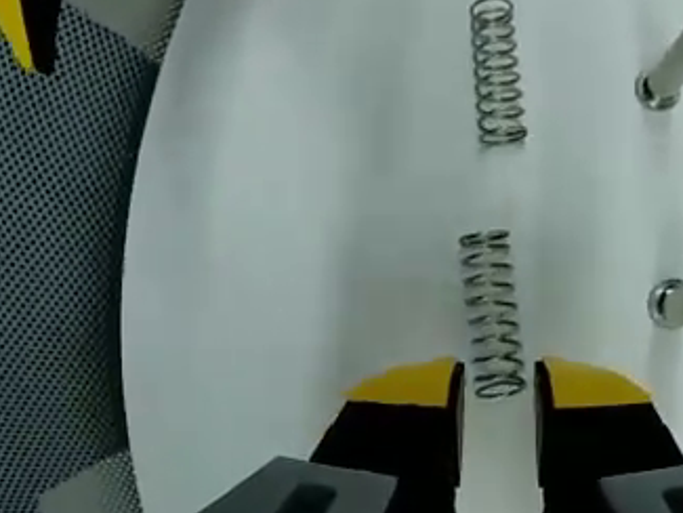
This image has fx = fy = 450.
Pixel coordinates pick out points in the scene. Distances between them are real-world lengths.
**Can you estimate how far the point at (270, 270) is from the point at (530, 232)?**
approximately 9.0 cm

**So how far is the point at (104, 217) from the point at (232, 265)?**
approximately 9.6 cm

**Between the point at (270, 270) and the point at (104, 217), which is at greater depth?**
the point at (104, 217)

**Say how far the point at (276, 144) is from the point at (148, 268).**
approximately 7.8 cm

